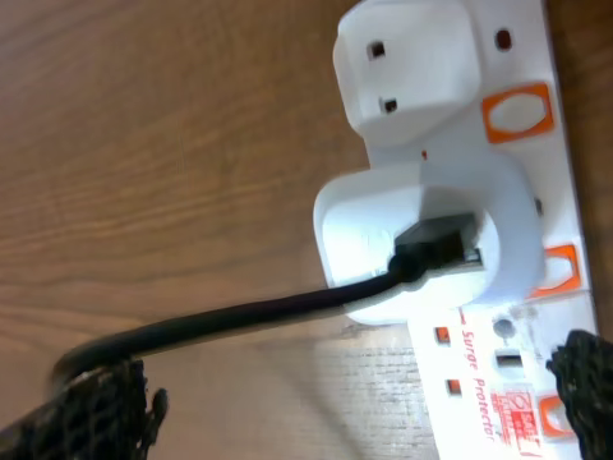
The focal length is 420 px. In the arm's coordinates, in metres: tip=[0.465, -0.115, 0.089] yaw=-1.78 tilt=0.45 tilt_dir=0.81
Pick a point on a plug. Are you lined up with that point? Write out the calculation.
Plug: at (406, 58)
Spot straight below the gripper: (387, 310)
Error right in the image: about -0.001 m
Error up in the image: about 0.082 m
Image right, in the arm's axes = (cos(yaw), sin(yaw)) = (cos(-1.78), sin(-1.78)) = (-0.208, -0.978)
Image up, in the arm's axes = (-sin(yaw), cos(yaw)) = (0.978, -0.208)
Move = error right * image right + error up * image up = -0.001 * (-0.208, -0.978) + 0.082 * (0.978, -0.208) = (0.080, -0.016) m
Target = tip + move = (0.465, -0.115) + (0.080, -0.016) = (0.545, -0.131) m
Length of the move = sqrt(0.080^2 + (-0.016)^2) = 0.082 m
Lined up (within 0.02 m)? 0.082 >= 0.02, so no
